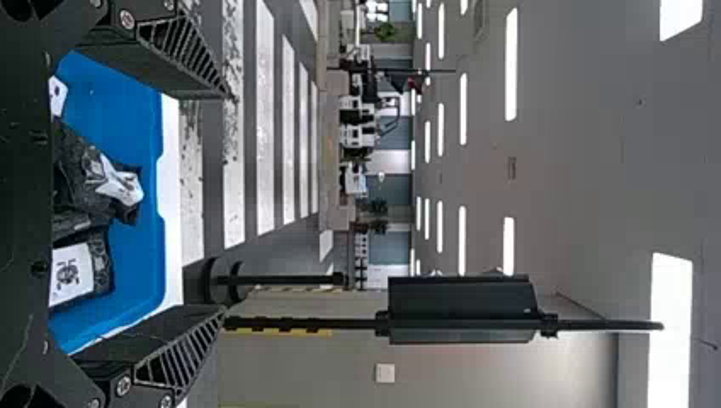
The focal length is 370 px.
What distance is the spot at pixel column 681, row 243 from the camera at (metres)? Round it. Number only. 1.9
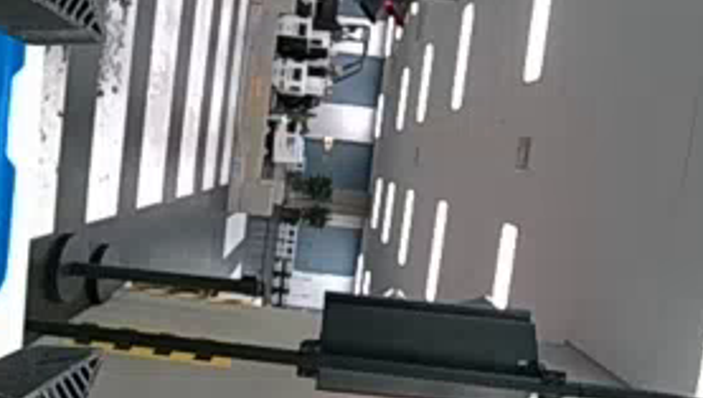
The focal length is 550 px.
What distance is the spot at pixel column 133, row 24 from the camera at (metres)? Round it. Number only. 2.9
